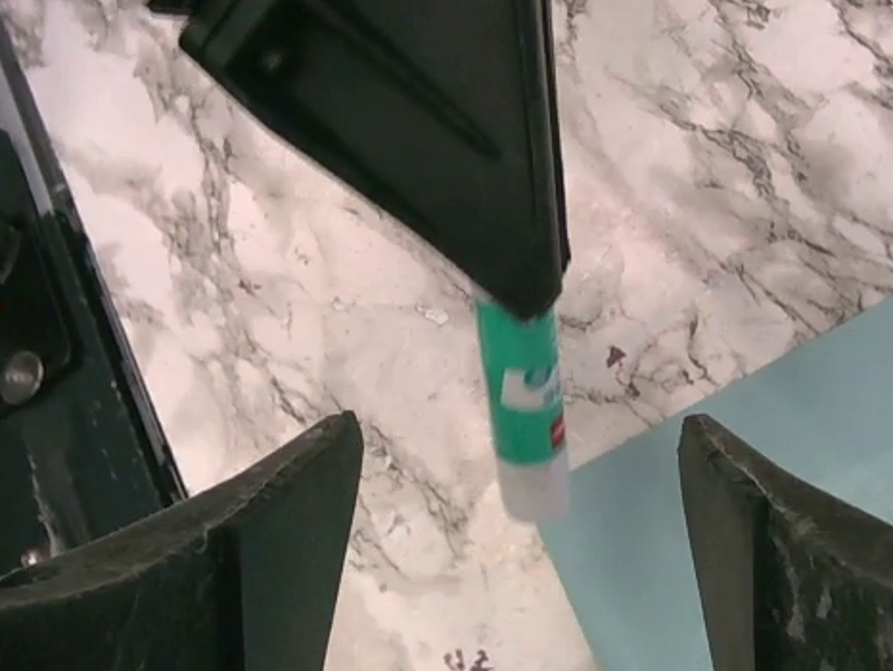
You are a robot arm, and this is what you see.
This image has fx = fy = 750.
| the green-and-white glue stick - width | 2 cm |
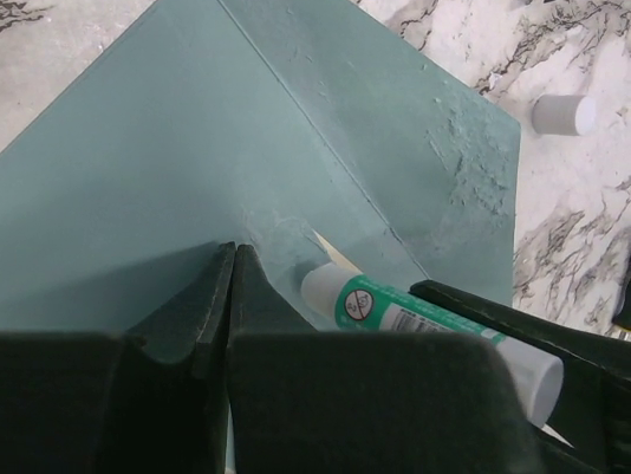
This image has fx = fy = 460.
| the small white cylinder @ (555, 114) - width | 2 cm |
